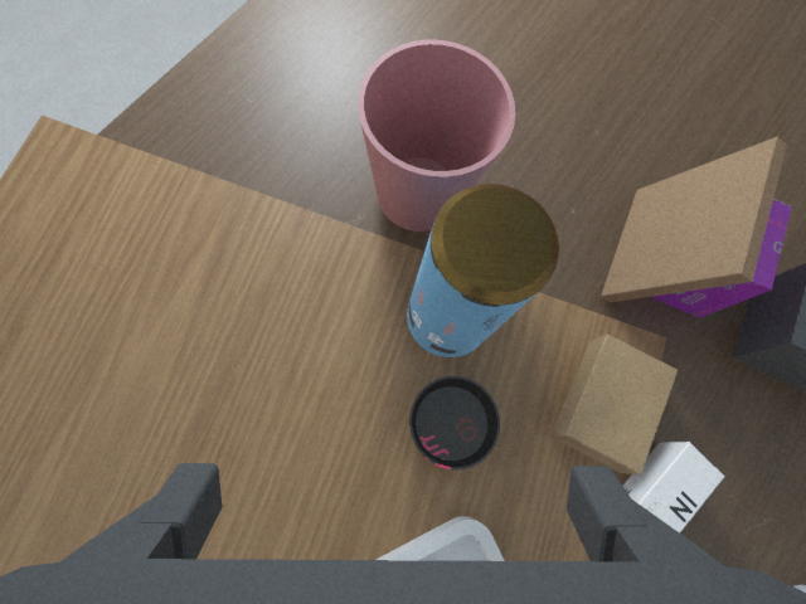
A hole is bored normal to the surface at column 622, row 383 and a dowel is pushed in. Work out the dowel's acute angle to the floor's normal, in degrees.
0
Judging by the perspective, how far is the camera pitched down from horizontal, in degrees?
74
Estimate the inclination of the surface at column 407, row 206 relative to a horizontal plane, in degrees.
83
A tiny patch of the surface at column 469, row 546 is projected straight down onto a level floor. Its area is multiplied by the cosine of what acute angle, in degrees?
0
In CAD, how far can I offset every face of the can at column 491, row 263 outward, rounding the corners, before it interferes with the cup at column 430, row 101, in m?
0.02
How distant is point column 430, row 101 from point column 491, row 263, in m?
0.15
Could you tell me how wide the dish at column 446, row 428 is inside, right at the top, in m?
0.05
